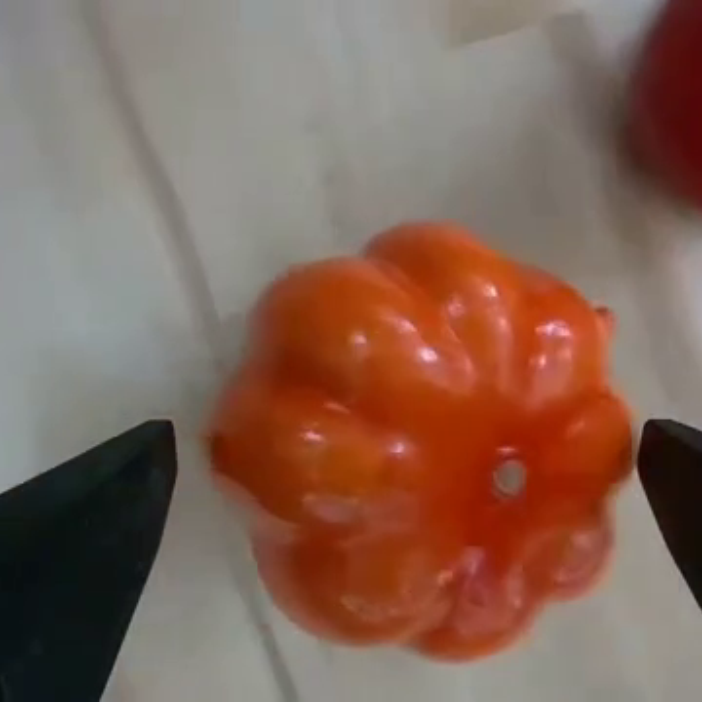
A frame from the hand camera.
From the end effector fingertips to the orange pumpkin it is 12 mm.
